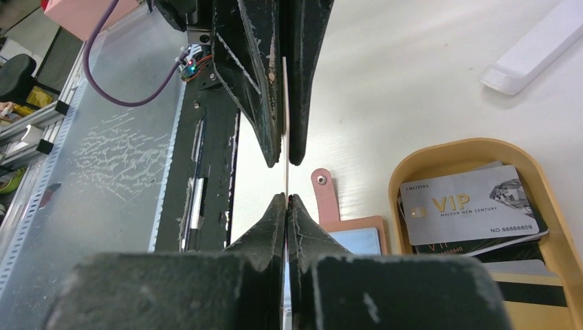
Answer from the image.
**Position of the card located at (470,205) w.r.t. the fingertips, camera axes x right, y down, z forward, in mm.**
141, 14, 78

